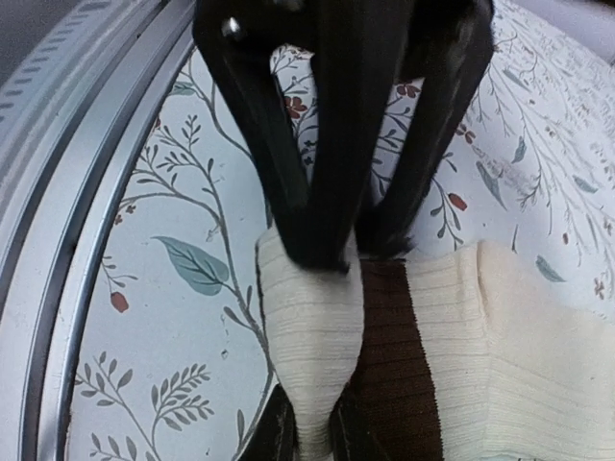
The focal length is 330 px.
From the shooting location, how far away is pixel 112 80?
0.150 meters

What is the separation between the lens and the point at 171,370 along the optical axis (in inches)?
3.88

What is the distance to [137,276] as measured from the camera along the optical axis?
0.110m

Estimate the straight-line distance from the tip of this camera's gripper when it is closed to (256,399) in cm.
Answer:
2.1

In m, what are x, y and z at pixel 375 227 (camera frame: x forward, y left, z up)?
(0.093, -0.019, 0.000)

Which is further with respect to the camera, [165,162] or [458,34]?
[165,162]

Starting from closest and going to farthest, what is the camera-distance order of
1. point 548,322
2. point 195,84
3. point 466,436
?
point 466,436 < point 548,322 < point 195,84

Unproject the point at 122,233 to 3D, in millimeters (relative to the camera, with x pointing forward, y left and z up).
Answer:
(116, 74, -2)

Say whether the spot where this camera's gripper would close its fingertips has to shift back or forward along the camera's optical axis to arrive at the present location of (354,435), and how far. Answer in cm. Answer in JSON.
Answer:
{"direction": "back", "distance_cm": 3.0}

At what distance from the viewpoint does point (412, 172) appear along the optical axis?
0.084m

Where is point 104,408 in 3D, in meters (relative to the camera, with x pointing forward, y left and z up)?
(0.087, 0.071, -0.063)

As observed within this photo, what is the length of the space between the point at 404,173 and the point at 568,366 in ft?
0.437

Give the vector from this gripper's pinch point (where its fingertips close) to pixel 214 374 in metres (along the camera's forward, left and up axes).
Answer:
(0.007, 0.033, 0.003)

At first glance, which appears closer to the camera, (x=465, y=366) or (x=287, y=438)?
(x=287, y=438)

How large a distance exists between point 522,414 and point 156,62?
10.17 inches

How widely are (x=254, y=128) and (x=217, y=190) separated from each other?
0.184 ft

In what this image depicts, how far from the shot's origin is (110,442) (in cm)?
8.2

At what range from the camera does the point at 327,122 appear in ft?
0.204

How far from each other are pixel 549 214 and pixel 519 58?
0.202m

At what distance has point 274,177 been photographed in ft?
0.267

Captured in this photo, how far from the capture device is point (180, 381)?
0.319 ft

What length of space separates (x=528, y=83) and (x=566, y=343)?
231 mm

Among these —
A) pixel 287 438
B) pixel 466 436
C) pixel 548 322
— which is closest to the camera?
pixel 287 438

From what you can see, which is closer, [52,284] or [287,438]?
[287,438]

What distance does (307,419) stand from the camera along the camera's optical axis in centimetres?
7.1

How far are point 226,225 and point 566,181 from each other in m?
0.225

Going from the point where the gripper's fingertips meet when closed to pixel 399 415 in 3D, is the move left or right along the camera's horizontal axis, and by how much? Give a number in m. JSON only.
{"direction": "right", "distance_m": 0.030}
